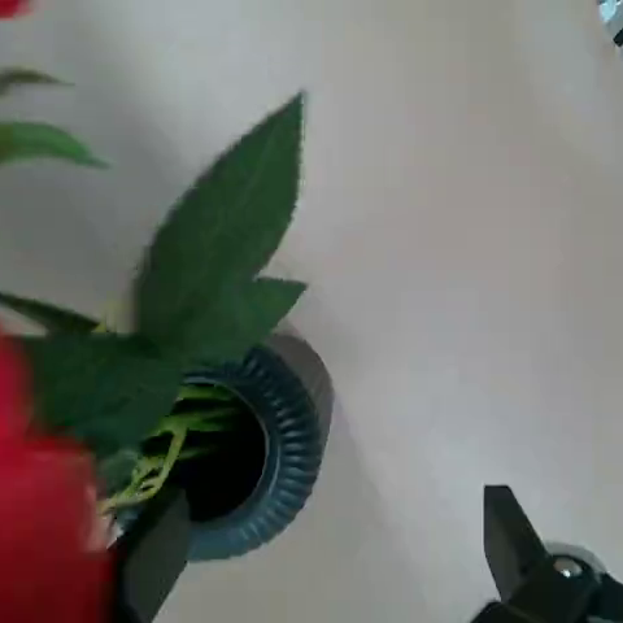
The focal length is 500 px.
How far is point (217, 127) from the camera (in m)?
0.40
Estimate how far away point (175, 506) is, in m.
0.13
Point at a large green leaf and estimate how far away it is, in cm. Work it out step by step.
Location: (104, 388)
Edge pixels: (35, 398), (176, 392)
Size in pixels = √((176 − 35)² + (398 − 392)²) = 141 px
Real size ≈ 4.3 cm
Depth = focal length × real size / size in pixels = 500 × 4.3 / 141 = 15.2 cm
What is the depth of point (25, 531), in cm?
9.8
